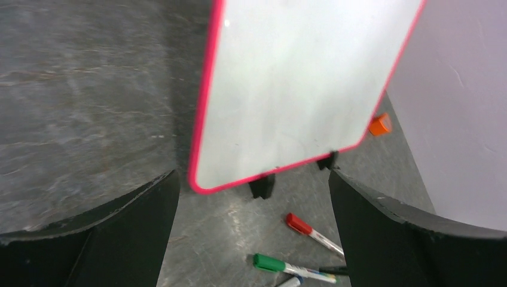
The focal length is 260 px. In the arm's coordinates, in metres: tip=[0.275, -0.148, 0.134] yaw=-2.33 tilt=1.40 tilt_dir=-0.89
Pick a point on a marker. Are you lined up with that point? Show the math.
Marker: at (296, 223)
Spot straight below the gripper: (171, 214)
Gap right in the picture ≈ 0.159 m
Gap up in the picture ≈ 0.009 m (measured parallel to the ground, though from here the point appears below the landing spot)
Picture right, in the arm's axes = (cos(yaw), sin(yaw)) = (cos(-2.33), sin(-2.33)) = (-0.688, -0.725)
Picture up, in the arm's axes = (-sin(yaw), cos(yaw)) = (0.725, -0.688)
Move = gap right * picture right + gap up * picture up = 0.159 * (-0.688, -0.725) + 0.009 * (0.725, -0.688) = (-0.103, -0.121) m
New position = tip + move = (0.275, -0.148) + (-0.103, -0.121) = (0.172, -0.269) m
Distance to move = sqrt((-0.103)^2 + (-0.121)^2) = 0.159 m
Lined up (within 0.02 m)? 0.159 >= 0.02, so no
